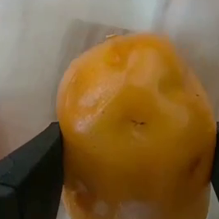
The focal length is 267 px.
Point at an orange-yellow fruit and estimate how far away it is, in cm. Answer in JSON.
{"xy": [134, 130], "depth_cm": 8.3}
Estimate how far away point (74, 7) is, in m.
0.14
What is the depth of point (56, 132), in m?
0.10
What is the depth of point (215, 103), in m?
0.14
